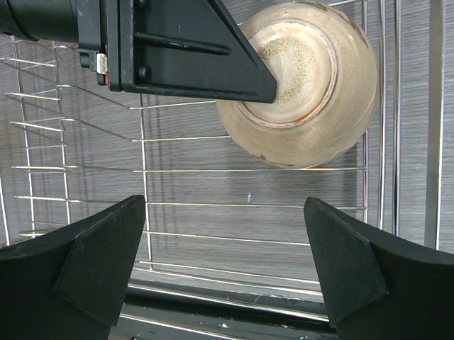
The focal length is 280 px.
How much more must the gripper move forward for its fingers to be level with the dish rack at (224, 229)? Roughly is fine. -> About 48 mm
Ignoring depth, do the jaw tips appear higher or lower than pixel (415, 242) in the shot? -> Higher
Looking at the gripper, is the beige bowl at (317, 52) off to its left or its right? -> Right
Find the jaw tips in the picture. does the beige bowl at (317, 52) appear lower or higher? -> Higher
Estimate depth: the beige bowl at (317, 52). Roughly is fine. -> About 141 mm
